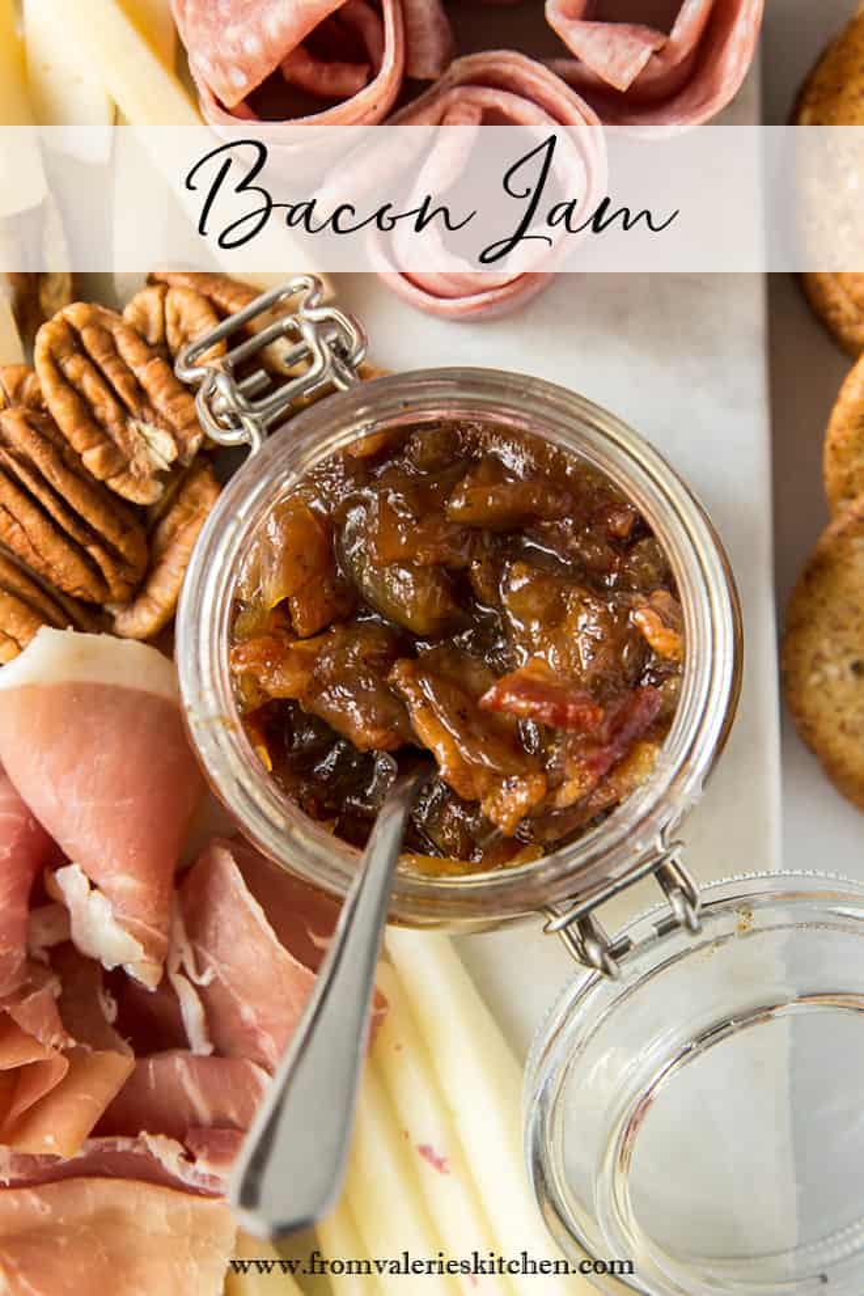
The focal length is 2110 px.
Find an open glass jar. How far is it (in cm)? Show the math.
Pixel: (613, 837)
Endpoints: (199, 344), (697, 905)
Size in pixels = sqrt((697 - 199)^2 + (905 - 344)^2) = 750 px
Actual size: about 11.4 cm
Distance from the camera = focal length * actual size / size in pixels = 2110 * 11.4 / 750 = 32.1 cm
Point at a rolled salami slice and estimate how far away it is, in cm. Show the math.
Pixel: (478, 108)
Endpoints: (444, 314), (525, 55)
Size in pixels = sqrt((525 - 444)^2 + (314 - 55)^2) = 271 px
Actual size: about 4.6 cm
Distance from the camera = focal length * actual size / size in pixels = 2110 * 4.6 / 271 = 35.8 cm
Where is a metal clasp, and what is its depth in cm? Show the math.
Pixel: (288, 358)
Endpoints: (197, 410), (346, 313)
Size in pixels = sqrt((346 - 197)^2 + (410 - 313)^2) = 178 px
Actual size: about 2.9 cm
Distance from the camera = focal length * actual size / size in pixels = 2110 * 2.9 / 178 = 34.4 cm
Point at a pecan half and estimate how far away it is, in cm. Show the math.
Pixel: (114, 399)
Endpoints: (59, 313), (164, 488)
Size in pixels = sqrt((164 - 59)^2 + (488 - 313)^2) = 204 px
Actual size: about 3.5 cm
Distance from the camera = focal length * actual size / size in pixels = 2110 * 3.5 / 204 = 36.2 cm
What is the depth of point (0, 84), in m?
0.36
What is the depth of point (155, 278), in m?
0.37
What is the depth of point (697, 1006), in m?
0.34
